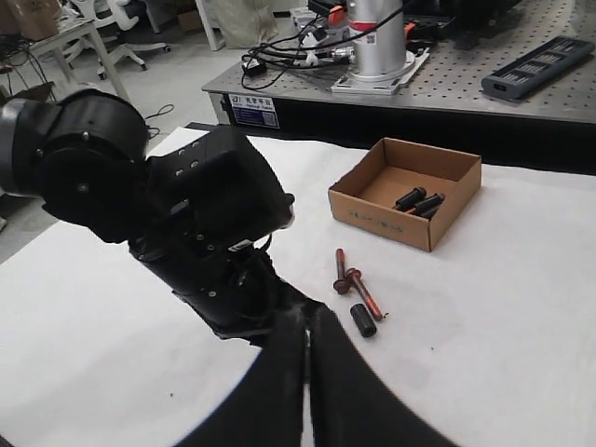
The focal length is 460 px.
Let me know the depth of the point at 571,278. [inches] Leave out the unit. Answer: 19.0
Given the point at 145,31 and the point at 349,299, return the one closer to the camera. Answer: point at 349,299
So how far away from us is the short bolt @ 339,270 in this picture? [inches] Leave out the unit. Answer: 21.6
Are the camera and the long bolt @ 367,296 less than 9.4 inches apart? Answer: no
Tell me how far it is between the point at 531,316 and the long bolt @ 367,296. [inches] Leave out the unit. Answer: 6.4
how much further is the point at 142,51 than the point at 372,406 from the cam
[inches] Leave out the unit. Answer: 156.3
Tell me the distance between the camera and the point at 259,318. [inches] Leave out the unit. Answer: 14.4
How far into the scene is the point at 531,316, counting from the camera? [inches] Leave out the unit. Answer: 18.1
